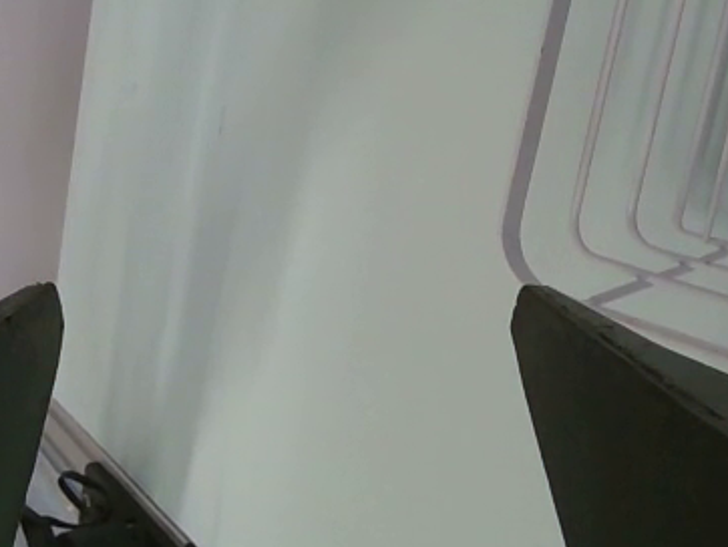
Q: Roughly how much farther back than point (x=638, y=248) is point (x=173, y=467)?
1. 18.8 inches 2. 10.8 inches
A: 2
Q: Give me the depth of point (x=455, y=354).
1. 8.9 inches 2. 16.4 inches
A: 2
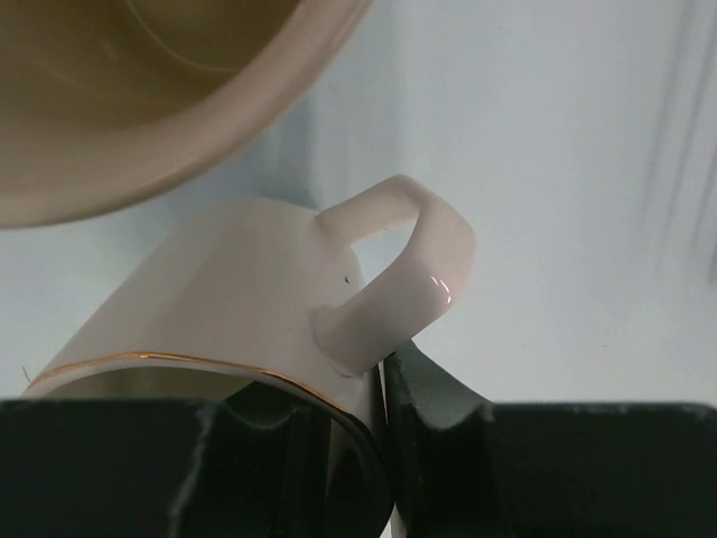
Q: Roughly how much farther back than point (x=303, y=359) is point (x=551, y=165)?
1. 3.9 inches 2. 6.1 inches
A: 1
Q: Give me the depth of point (x=371, y=339).
1. 3.6 inches 2. 11.9 inches 3. 6.6 inches 4. 2.0 inches
A: 1
